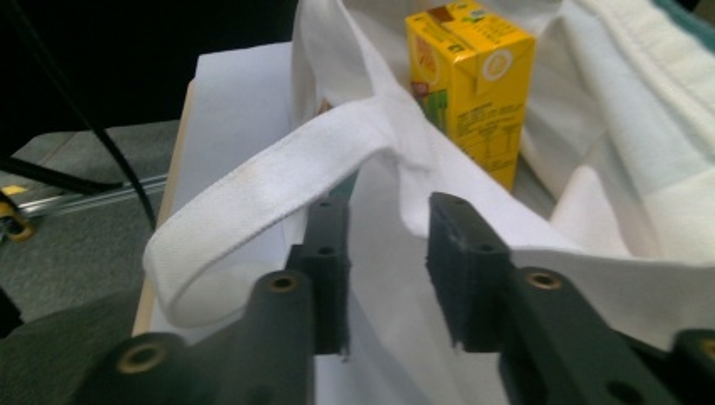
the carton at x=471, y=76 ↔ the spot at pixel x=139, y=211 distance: 49.7 inches
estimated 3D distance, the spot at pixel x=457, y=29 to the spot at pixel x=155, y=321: 8.7 inches
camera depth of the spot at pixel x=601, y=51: 7.6 inches
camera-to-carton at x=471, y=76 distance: 6.6 inches
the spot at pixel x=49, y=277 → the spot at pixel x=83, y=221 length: 8.1 inches
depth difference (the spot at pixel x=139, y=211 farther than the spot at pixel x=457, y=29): 39.2 inches
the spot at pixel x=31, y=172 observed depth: 43.4 inches
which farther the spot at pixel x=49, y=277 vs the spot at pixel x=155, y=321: the spot at pixel x=49, y=277
